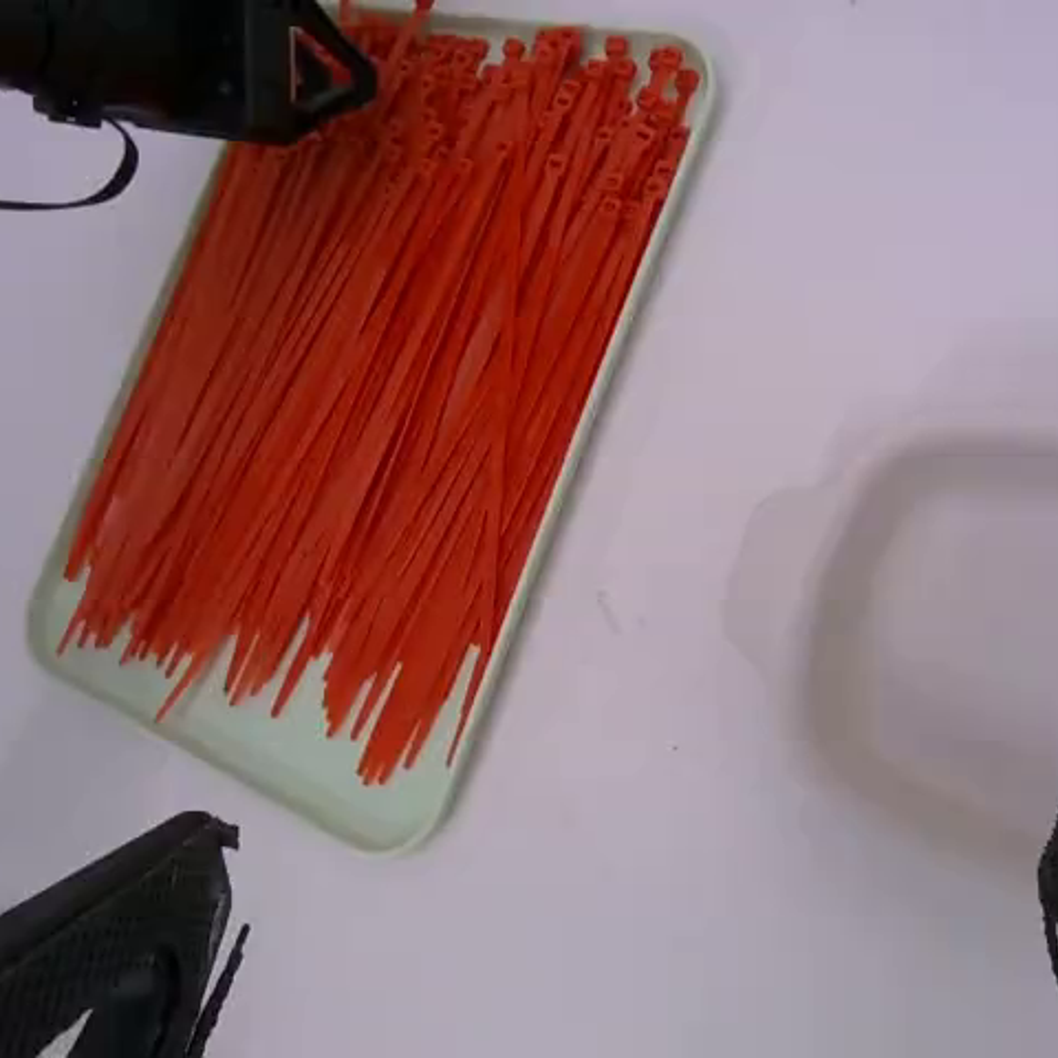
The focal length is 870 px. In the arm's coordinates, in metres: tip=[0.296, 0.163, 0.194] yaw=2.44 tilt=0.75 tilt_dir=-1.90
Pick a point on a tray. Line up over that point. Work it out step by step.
Tray: pixel (389, 821)
Going straight down, the gripper lands at: (852, 780)
Gap right in the image ≈ -0.189 m
Gap up in the image ≈ -0.017 m
Image right, in the arm's axes = (cos(yaw), sin(yaw)) = (cos(2.44), sin(2.44)) = (-0.764, 0.645)
Image up, in the arm's axes = (-sin(yaw), cos(yaw)) = (-0.645, -0.764)
Move = gap right × image right + gap up × image up = -0.189 × (-0.764, 0.645) + (-0.017) × (-0.645, -0.764) = (0.155, -0.109) m
New position = tip + move = (0.296, 0.163) + (0.155, -0.109) = (0.451, 0.054) m
Distance to move = √(0.155² + (-0.109)²) = 0.189 m
Lined up already (within 0.02 m)? 0.189 ≥ 0.02, so no
